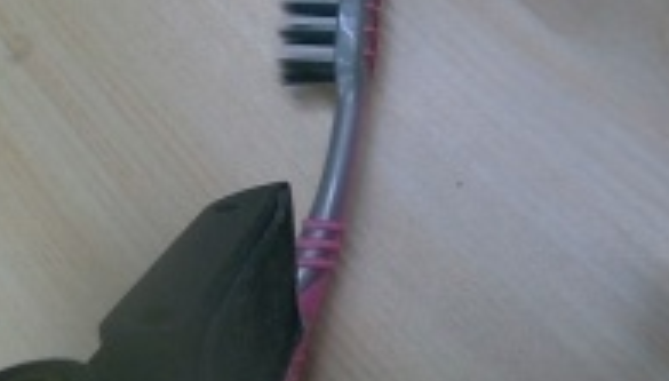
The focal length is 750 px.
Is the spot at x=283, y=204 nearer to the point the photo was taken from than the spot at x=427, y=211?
yes
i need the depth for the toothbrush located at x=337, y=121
From the viewpoint of this photo, the toothbrush located at x=337, y=121 is 14.3 cm away.
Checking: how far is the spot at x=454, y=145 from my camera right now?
The spot at x=454, y=145 sits 14.2 cm from the camera.
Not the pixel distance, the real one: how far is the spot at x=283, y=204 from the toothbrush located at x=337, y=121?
The spot at x=283, y=204 and the toothbrush located at x=337, y=121 sit about 5.2 cm from each other.
